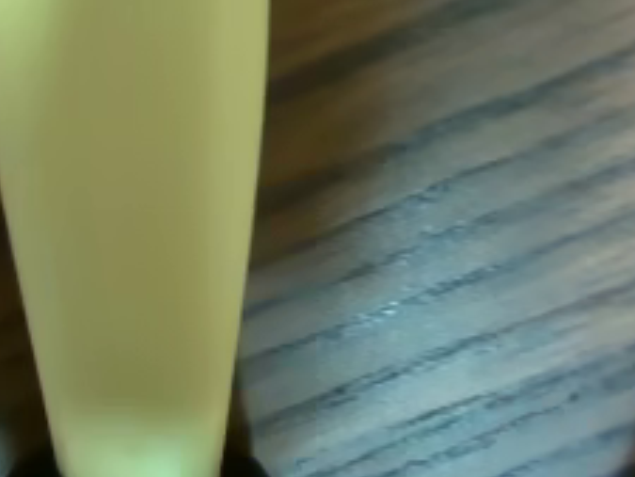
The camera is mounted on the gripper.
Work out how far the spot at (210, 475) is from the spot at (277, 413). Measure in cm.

0.9 cm

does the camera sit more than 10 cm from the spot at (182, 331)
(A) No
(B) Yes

A

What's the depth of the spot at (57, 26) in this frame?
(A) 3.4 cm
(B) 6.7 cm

B

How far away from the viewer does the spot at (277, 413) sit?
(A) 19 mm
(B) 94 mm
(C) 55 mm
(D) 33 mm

B

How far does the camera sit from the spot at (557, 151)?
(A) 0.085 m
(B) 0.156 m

A

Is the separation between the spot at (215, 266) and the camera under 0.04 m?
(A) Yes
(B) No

B

